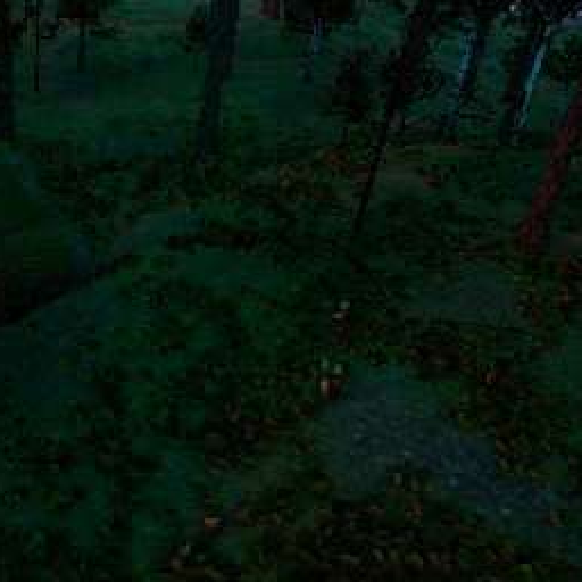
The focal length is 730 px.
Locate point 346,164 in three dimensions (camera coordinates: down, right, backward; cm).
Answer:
(-446, 189, -2884)

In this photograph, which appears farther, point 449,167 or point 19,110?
point 19,110

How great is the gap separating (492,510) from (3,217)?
16119mm

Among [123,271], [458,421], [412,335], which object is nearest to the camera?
[458,421]

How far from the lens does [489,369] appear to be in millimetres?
14932

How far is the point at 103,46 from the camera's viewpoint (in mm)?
52488

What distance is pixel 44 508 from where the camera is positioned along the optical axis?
12514mm

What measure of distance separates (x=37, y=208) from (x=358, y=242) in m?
9.65

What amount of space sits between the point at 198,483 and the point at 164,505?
0.72 metres

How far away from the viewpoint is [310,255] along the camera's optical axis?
1958 centimetres

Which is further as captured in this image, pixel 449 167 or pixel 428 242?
pixel 449 167

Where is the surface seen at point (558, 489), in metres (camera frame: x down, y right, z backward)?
(3.44, 4.48, -12.57)

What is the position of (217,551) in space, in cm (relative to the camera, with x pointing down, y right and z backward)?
(424, -121, -1126)

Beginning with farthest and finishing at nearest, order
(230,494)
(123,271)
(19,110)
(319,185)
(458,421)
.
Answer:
1. (19,110)
2. (319,185)
3. (123,271)
4. (458,421)
5. (230,494)

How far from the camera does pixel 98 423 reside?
46.6ft

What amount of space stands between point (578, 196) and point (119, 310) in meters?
17.2

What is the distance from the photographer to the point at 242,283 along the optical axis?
18795 millimetres

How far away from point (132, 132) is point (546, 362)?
2661 cm

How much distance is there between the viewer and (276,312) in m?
17.4

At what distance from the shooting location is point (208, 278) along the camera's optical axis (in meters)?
19.0

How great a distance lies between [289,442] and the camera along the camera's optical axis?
43.3ft

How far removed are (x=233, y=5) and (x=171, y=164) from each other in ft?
64.8
